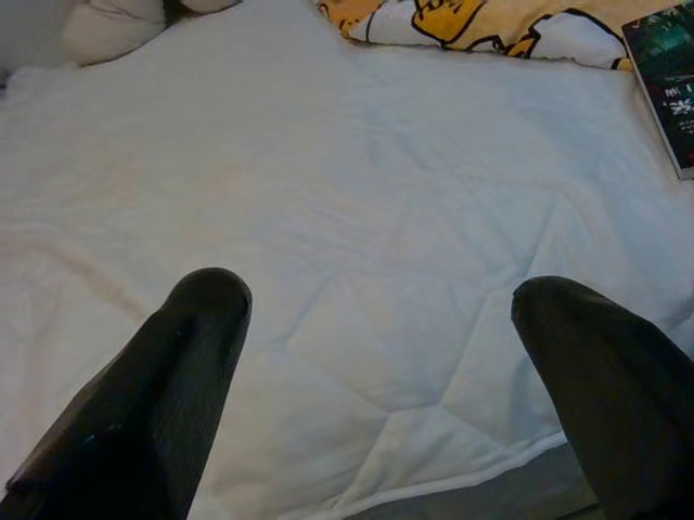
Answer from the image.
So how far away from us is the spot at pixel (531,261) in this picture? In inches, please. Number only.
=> 13
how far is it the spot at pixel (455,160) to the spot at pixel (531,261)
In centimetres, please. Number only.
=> 13
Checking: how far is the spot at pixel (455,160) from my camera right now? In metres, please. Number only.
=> 0.41
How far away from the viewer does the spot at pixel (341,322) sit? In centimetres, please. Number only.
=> 33
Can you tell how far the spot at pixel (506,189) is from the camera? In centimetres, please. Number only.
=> 37
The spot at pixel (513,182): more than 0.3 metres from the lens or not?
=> yes
